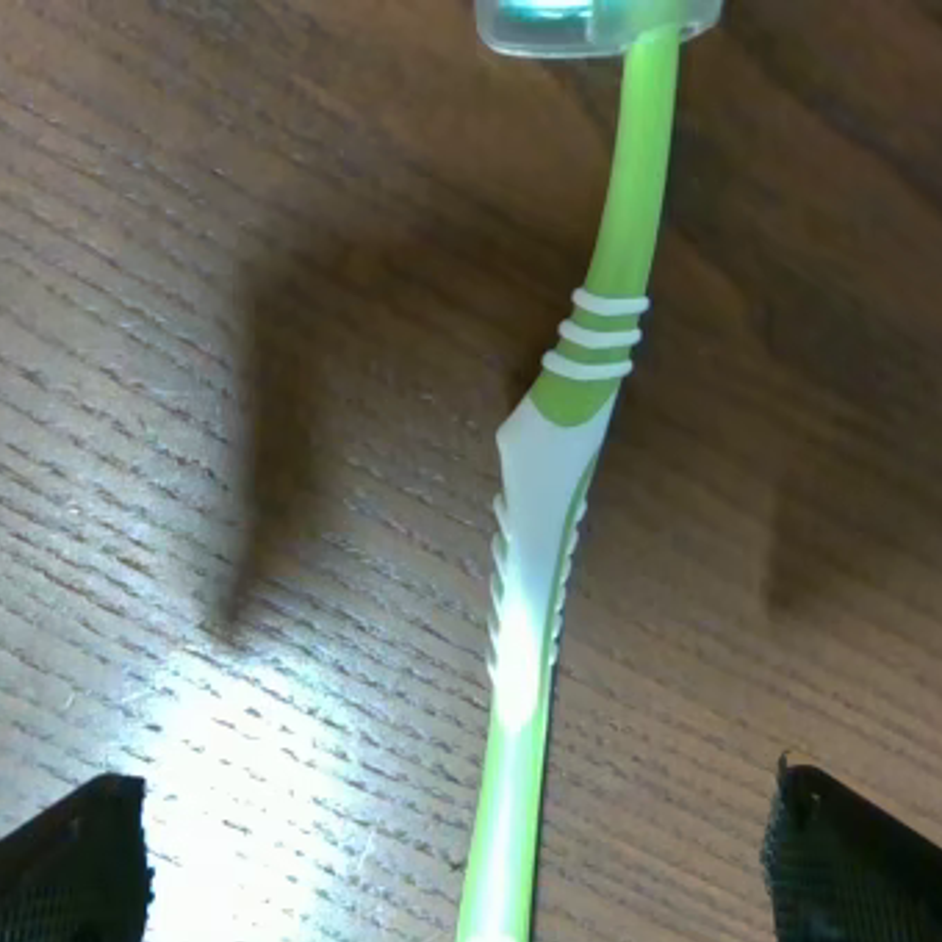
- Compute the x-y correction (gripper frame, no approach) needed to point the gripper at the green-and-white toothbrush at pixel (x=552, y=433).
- right 14 mm, up 33 mm
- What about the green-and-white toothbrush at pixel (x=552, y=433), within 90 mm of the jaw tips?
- yes
